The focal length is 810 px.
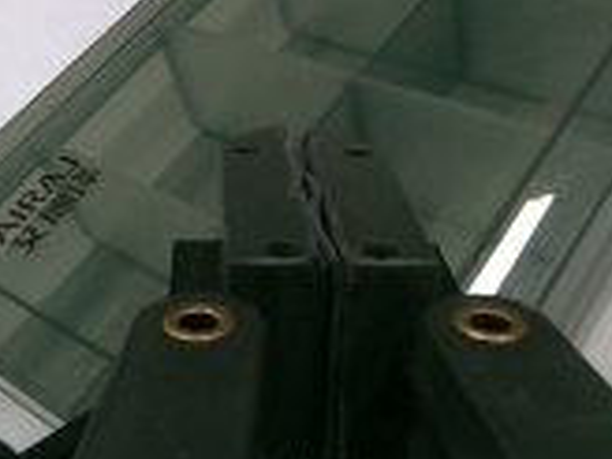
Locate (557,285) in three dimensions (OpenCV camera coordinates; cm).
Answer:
(4.2, 0.9, 13.9)

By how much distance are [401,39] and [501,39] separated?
32 mm

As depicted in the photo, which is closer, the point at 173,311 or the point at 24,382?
the point at 173,311

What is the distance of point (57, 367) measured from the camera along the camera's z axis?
0.147 metres

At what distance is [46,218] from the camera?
175 millimetres

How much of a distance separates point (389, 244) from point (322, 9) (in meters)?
0.168

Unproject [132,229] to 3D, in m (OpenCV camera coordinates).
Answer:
(-0.037, 0.000, 0.170)

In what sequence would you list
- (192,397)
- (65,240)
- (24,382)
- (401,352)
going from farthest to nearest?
(65,240) → (24,382) → (401,352) → (192,397)

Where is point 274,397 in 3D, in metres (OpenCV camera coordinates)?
(-0.004, 0.018, 0.087)

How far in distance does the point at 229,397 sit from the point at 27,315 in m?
0.103

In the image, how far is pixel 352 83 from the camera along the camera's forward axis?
18.5 centimetres

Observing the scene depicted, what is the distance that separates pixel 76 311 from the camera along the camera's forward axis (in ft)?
0.515

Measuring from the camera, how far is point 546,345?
76 mm

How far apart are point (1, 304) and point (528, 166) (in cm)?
11.1

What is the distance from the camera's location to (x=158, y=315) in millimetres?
77

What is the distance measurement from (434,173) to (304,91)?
37mm

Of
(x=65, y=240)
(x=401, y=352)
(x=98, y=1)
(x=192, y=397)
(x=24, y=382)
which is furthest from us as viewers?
(x=98, y=1)

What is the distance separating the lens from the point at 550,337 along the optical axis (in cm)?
7.7

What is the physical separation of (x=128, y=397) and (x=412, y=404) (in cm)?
3.1

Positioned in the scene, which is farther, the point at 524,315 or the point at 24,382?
the point at 24,382

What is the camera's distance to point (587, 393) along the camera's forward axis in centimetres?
6.9

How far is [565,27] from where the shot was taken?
20.1 centimetres

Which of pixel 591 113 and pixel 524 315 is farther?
pixel 591 113
